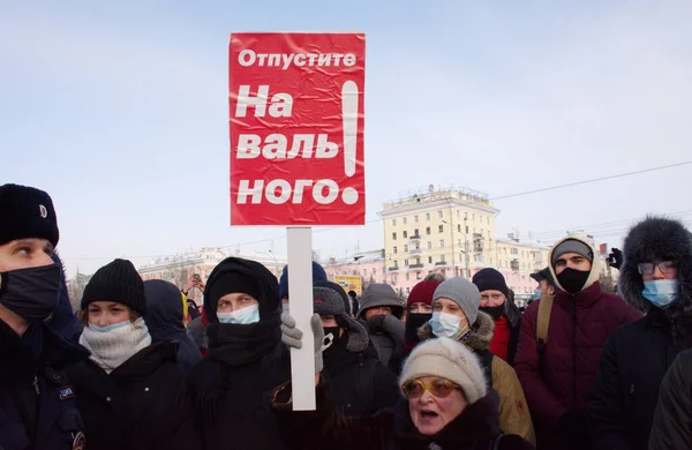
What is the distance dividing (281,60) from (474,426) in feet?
6.58

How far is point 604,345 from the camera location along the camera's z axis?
3314mm

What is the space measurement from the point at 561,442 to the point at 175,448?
246 centimetres

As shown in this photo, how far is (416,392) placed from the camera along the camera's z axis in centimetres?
274

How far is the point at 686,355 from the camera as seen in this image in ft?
7.47

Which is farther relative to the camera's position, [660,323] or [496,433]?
[660,323]

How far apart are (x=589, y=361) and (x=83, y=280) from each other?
53.1m

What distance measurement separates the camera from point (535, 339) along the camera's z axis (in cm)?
402

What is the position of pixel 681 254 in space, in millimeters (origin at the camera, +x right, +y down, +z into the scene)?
(1867, 164, 3096)

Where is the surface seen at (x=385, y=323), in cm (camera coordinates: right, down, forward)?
(37, 93, 522)

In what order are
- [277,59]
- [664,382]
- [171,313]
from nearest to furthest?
[664,382], [277,59], [171,313]

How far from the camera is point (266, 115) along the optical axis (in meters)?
2.78

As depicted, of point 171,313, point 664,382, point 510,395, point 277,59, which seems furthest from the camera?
point 171,313

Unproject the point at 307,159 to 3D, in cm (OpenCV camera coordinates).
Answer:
(-19, -33, 278)

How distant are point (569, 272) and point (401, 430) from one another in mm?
1951

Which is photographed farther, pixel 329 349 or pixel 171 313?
pixel 171 313

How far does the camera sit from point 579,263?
13.0ft

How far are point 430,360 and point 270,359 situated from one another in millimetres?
987

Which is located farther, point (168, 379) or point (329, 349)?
point (329, 349)

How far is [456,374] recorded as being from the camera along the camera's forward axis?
8.85 ft

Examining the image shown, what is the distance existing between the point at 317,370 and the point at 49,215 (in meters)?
1.42

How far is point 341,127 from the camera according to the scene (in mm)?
2811

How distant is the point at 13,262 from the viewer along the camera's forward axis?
2238mm
